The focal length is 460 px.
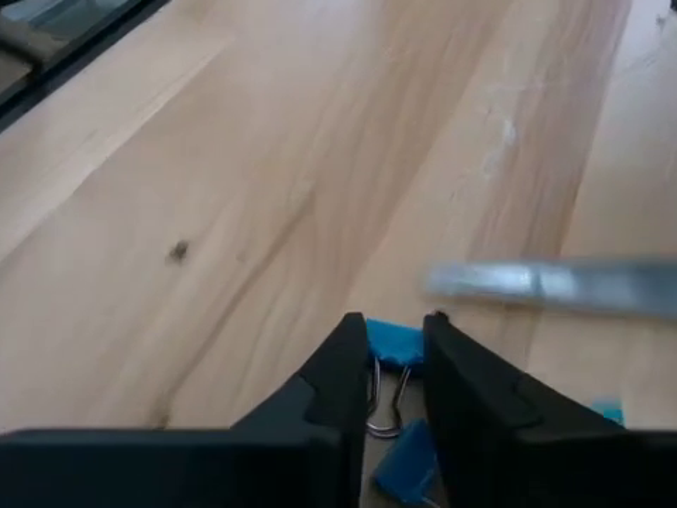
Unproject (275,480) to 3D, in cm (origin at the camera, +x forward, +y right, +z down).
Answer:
(3.5, -0.5, 1.8)

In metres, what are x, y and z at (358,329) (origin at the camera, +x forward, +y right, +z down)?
(0.097, 0.004, 0.016)

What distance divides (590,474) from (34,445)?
0.157ft

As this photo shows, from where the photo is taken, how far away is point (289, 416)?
0.060 meters

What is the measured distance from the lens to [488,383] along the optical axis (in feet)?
0.233

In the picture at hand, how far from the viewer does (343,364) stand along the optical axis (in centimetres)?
7.8

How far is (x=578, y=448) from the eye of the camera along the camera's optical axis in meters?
0.044

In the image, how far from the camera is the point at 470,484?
7.2 cm

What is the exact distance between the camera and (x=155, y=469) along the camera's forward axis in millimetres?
35

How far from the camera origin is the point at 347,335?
9.3 centimetres

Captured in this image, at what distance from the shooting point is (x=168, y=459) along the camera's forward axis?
35 millimetres

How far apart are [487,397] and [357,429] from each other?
22 millimetres

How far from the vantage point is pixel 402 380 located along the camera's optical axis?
0.118m

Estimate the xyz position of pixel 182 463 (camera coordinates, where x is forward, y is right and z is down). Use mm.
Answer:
(35, -12, 16)
